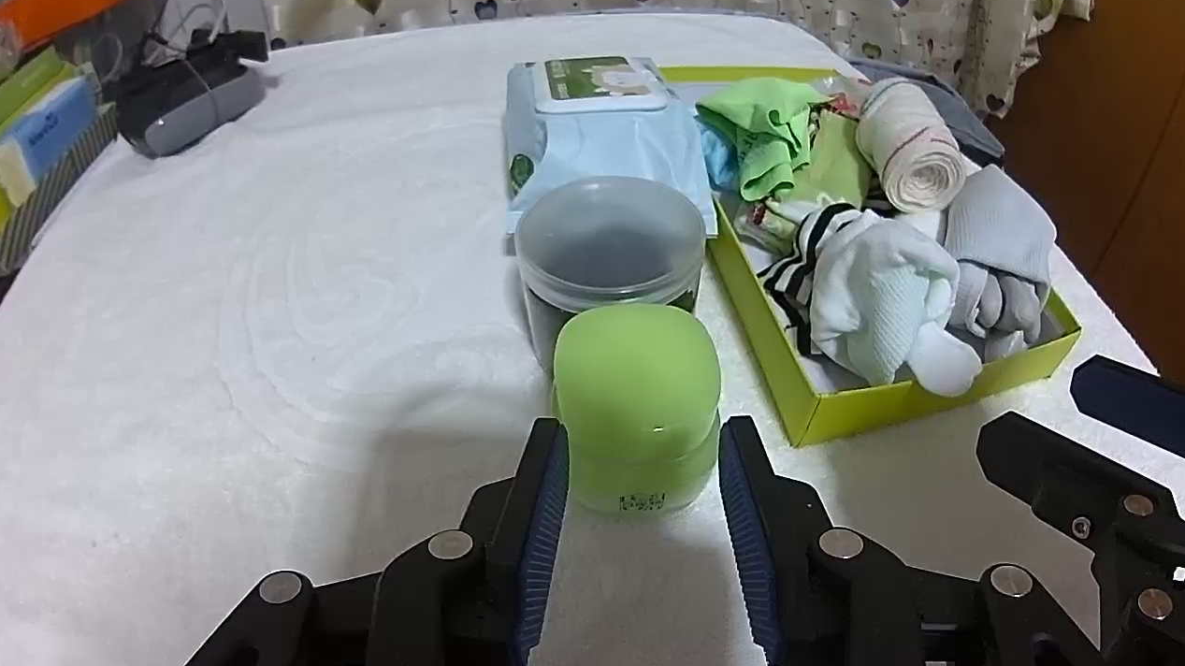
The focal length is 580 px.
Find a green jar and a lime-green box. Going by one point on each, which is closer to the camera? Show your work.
Green jar: pixel (632, 369), depth ≈ 16.0 cm
Lime-green box: pixel (815, 415), depth ≈ 19.1 cm
Compare the depths: 16.0 < 19.1
Closer to the camera: green jar
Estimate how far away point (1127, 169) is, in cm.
71.0
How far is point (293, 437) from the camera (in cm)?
19.7
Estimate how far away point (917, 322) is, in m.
0.190
